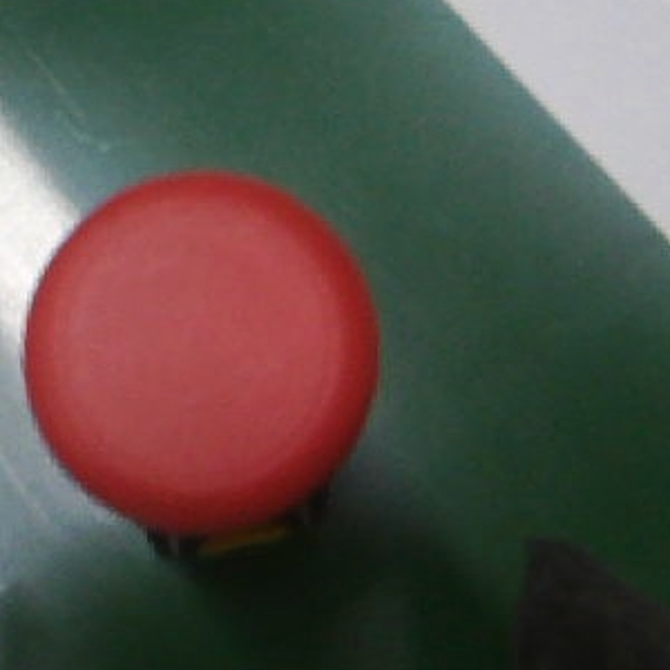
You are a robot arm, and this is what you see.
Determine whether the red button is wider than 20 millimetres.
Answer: yes
